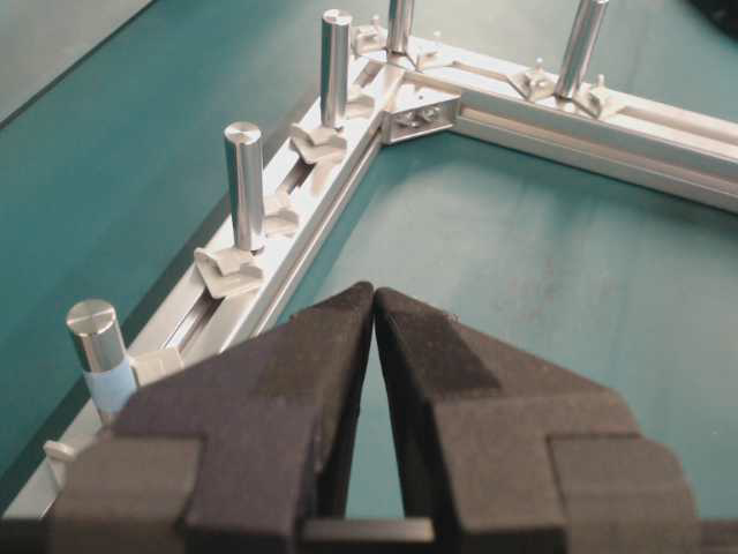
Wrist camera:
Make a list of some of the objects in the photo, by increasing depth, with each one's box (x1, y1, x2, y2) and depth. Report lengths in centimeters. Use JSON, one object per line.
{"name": "silver metal cylinder", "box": [66, 299, 137, 425], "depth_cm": 18.0}
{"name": "silver metal cylinder", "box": [224, 122, 265, 252], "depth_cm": 23.1}
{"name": "silver metal cylinder", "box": [321, 9, 353, 129], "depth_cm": 28.3}
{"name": "silver metal cylinder", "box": [556, 0, 609, 99], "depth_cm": 32.4}

